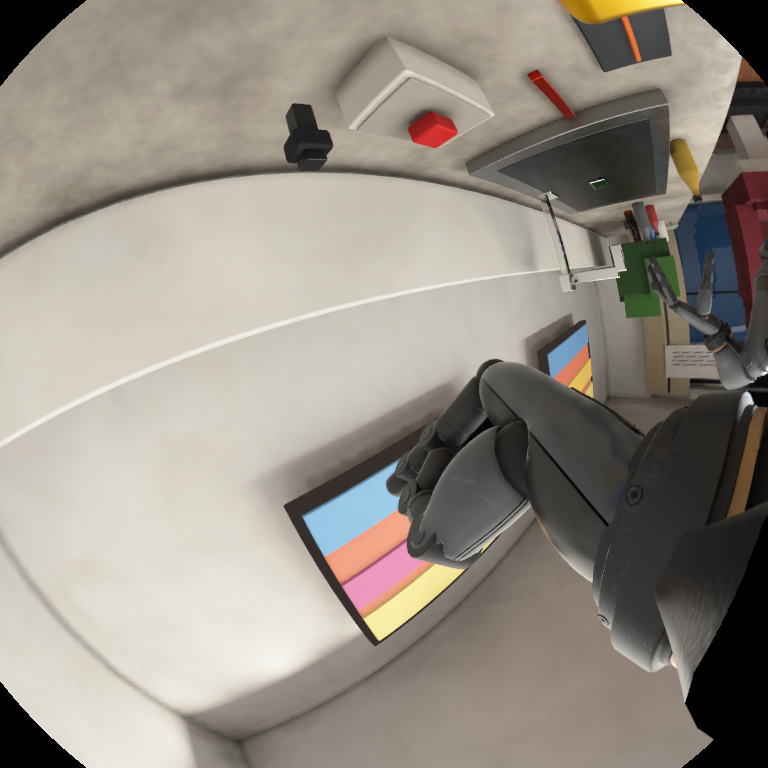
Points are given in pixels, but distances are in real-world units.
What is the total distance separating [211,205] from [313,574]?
1139mm

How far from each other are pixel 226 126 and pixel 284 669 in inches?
67.81

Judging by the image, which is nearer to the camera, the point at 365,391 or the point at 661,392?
the point at 365,391

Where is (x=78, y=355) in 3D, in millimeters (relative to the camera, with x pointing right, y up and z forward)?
(-425, 40, 246)

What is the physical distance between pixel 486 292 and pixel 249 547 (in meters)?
1.567

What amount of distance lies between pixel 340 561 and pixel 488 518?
0.920 meters

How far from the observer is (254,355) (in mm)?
802

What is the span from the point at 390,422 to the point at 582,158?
1.067 metres

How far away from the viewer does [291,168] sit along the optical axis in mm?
432

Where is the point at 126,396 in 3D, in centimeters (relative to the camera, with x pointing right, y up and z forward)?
(-70.1, -3.4, 58.0)

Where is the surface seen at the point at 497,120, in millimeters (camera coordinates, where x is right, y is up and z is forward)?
(219, 509, 372)

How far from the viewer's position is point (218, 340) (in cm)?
37.6

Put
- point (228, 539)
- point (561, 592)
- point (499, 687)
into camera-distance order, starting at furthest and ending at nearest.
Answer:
point (561, 592)
point (499, 687)
point (228, 539)

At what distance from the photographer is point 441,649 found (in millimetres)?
1148

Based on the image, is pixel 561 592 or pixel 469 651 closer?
pixel 469 651

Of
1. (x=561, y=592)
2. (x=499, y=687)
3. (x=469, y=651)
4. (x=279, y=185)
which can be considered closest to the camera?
(x=279, y=185)

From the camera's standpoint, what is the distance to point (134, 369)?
0.302 m

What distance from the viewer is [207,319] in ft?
1.195

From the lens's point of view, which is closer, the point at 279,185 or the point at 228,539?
the point at 279,185

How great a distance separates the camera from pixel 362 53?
0.187 m

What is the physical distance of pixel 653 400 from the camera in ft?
8.834

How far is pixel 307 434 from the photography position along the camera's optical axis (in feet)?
2.970

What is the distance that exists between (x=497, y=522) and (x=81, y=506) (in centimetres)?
103.8
